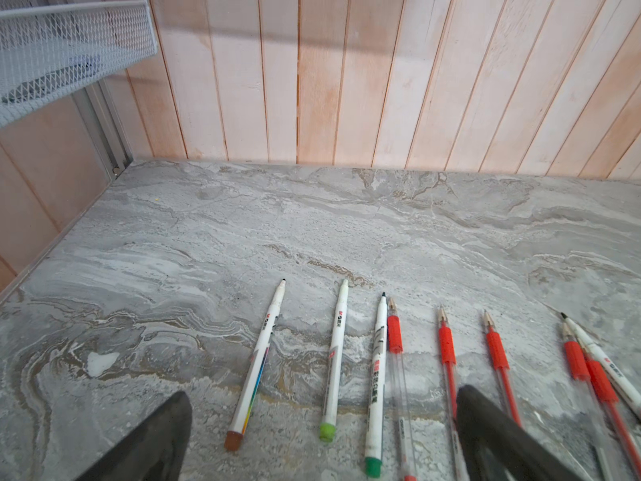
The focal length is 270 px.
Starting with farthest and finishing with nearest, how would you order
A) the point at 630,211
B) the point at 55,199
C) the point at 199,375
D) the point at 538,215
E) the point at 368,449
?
the point at 630,211, the point at 538,215, the point at 55,199, the point at 199,375, the point at 368,449

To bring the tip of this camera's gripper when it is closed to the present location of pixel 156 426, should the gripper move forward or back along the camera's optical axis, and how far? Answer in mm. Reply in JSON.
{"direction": "back", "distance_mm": 19}

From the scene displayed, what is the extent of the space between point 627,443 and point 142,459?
0.958 feet

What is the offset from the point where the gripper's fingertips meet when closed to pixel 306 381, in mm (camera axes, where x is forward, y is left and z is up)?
(104, 12, -46)

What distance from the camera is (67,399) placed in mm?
180

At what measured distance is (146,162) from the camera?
412mm

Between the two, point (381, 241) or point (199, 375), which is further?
point (381, 241)

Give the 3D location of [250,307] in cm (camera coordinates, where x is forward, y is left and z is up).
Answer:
(24.1, 6.2, -5.6)

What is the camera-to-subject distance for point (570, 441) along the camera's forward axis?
0.594ft

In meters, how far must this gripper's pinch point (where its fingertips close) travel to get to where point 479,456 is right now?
0.050

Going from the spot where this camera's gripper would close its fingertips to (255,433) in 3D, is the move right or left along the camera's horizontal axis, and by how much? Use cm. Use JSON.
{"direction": "left", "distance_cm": 4.4}

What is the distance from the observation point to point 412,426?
0.594ft

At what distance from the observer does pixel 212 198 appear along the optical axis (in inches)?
13.99

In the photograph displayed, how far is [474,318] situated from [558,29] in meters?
0.424

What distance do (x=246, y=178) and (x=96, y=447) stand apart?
30.8 centimetres

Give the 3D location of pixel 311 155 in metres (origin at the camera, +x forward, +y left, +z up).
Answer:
(0.473, 0.016, 0.137)

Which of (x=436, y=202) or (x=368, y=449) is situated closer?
(x=368, y=449)

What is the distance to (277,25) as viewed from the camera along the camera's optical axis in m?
0.370

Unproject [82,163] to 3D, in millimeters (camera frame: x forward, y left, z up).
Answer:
(380, 329, 100)

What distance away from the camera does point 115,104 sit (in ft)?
1.347

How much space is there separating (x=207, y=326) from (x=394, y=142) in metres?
0.398

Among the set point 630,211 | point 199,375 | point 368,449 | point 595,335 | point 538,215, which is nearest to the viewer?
point 368,449

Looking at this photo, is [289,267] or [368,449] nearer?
[368,449]

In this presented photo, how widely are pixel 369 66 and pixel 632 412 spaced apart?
1.464 ft

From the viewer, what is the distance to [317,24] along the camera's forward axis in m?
0.372

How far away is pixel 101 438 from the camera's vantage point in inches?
6.53

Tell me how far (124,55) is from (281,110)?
20.2 cm
